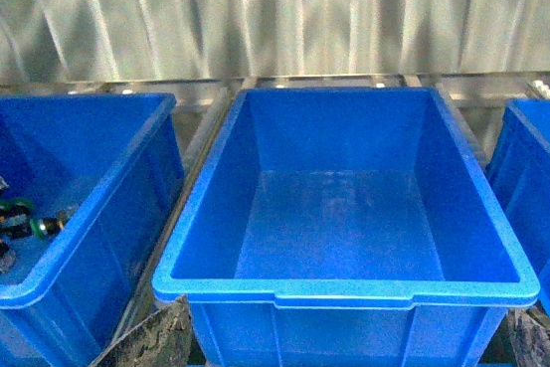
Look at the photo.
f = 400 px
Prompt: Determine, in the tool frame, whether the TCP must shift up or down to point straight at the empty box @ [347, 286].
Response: To aim directly at the empty box @ [347, 286], the end effector must shift, in its own frame, down.

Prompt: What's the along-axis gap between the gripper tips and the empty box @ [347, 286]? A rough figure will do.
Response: Along where the gripper points, the separation between its tips and the empty box @ [347, 286] is 8 inches.

